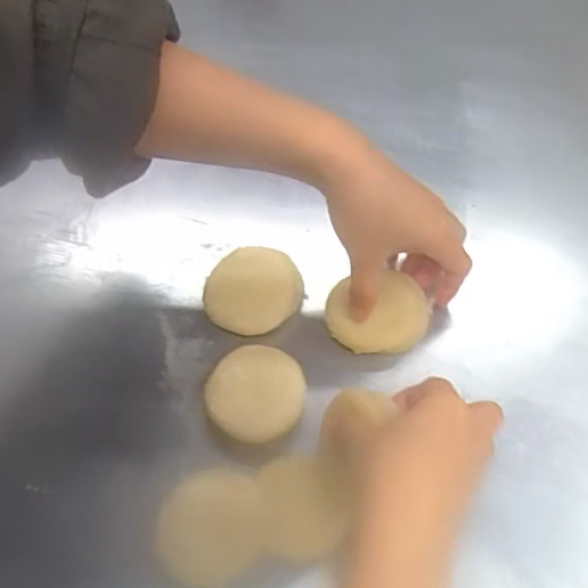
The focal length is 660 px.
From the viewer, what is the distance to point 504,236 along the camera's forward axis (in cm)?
52.0

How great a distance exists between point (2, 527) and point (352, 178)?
0.987ft

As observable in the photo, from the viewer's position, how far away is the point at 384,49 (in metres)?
0.630

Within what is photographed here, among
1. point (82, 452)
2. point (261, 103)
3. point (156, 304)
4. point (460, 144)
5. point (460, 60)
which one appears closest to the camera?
point (261, 103)

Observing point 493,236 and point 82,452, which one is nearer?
point 82,452

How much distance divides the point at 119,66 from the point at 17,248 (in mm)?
247

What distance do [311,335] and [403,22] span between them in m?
0.369

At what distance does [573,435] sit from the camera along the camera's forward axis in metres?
0.419

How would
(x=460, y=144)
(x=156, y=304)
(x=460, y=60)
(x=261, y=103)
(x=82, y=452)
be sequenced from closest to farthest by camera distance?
1. (x=261, y=103)
2. (x=82, y=452)
3. (x=156, y=304)
4. (x=460, y=144)
5. (x=460, y=60)

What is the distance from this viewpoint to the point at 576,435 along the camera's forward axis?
420 mm

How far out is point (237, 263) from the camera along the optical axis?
46.5cm

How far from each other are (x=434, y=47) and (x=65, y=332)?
417mm

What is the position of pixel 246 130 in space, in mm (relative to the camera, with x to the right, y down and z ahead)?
(-24, -85, 351)

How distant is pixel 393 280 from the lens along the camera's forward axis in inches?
17.69

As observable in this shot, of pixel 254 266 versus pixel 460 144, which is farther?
pixel 460 144

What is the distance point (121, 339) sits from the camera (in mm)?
471

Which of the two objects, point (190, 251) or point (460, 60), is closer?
point (190, 251)

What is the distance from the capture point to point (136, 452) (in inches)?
17.04

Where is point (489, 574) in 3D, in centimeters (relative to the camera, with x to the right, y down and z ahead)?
(11.9, 17.1, 38.6)

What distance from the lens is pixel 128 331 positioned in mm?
474

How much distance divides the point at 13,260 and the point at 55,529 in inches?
7.90

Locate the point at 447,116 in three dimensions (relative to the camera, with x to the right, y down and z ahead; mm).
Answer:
(128, -147, 540)

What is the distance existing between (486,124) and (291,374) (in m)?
0.271
